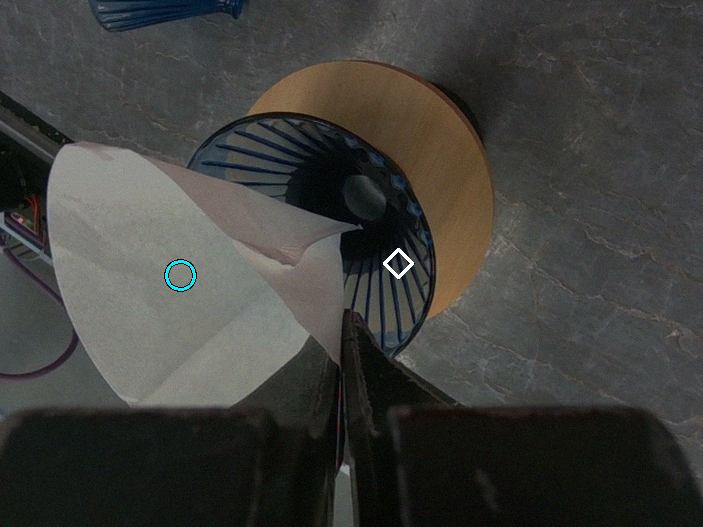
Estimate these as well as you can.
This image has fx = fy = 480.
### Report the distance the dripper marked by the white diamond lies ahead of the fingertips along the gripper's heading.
4.1 centimeters

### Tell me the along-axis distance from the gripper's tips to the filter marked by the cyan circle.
1.0 centimeters

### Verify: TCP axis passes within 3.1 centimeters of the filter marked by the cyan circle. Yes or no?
no

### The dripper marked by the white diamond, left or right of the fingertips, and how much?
2.3 centimeters right

